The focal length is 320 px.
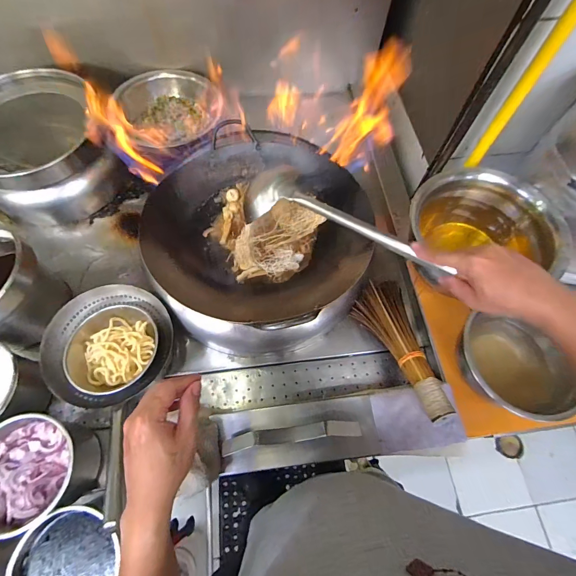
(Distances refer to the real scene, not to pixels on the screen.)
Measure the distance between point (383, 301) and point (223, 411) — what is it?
0.398 m

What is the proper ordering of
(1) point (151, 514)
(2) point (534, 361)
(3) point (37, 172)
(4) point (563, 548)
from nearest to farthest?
(1) point (151, 514) → (2) point (534, 361) → (3) point (37, 172) → (4) point (563, 548)

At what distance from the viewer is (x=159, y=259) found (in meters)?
0.587

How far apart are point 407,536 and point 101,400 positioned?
1.759 feet

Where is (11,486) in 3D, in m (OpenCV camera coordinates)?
(-0.426, 0.305, 0.493)

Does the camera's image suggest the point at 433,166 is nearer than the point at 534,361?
No

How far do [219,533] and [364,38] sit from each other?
5.465 ft

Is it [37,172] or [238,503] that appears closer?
[37,172]

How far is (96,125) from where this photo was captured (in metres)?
0.580

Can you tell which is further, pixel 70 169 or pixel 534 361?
pixel 70 169

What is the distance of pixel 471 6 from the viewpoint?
2.011ft

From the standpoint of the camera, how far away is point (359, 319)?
0.695 meters

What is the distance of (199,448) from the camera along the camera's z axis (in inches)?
20.96

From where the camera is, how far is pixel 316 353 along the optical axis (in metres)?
0.721

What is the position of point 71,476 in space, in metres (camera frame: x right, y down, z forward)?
(-0.328, 0.286, 0.486)

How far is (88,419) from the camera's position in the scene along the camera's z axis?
65.3 centimetres

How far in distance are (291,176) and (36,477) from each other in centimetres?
64.0

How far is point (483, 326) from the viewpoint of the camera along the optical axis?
0.614 m

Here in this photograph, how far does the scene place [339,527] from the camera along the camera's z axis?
0.327m

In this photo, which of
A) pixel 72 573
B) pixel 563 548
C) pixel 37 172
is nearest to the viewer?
pixel 72 573

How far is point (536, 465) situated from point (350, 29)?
1.624m

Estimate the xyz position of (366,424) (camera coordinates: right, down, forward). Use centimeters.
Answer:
(14.2, 24.5, 57.5)

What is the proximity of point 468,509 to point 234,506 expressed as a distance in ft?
2.898
